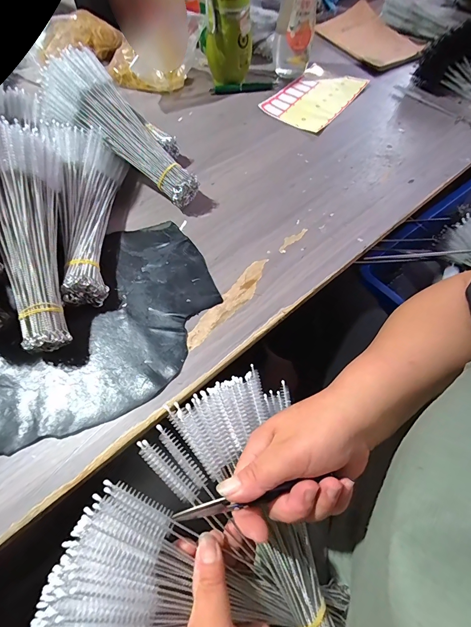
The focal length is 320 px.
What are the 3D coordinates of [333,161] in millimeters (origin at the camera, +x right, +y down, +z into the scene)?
(150, -234, 486)

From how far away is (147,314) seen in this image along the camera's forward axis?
0.365 metres

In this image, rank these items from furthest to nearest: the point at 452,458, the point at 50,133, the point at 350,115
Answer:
the point at 350,115 > the point at 50,133 > the point at 452,458

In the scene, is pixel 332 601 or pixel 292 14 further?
pixel 292 14

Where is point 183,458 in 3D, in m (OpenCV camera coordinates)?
(-0.039, 0.109, 0.237)

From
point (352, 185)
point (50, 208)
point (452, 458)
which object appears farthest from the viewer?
point (352, 185)

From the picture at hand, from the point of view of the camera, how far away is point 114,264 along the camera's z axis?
1.295ft

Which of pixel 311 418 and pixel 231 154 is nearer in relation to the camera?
pixel 311 418

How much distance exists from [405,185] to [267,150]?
0.215 metres

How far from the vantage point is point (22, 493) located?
0.928 feet

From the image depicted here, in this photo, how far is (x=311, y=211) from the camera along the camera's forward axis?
1.448ft

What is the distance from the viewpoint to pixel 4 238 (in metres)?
0.322

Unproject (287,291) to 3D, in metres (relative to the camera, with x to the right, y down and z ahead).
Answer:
(0.063, -0.026, 0.383)

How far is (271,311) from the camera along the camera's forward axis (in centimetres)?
37.2

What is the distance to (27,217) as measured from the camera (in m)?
0.325

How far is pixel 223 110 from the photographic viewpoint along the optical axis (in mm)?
537

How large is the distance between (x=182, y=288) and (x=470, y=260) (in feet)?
1.585

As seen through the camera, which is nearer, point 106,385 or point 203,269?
point 106,385

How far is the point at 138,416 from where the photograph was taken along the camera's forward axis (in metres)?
0.313

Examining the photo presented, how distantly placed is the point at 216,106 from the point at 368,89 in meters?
0.283

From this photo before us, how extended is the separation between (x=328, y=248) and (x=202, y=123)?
0.317 m

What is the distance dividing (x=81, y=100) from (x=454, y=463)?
1.738 ft

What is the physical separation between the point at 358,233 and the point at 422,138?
242 millimetres
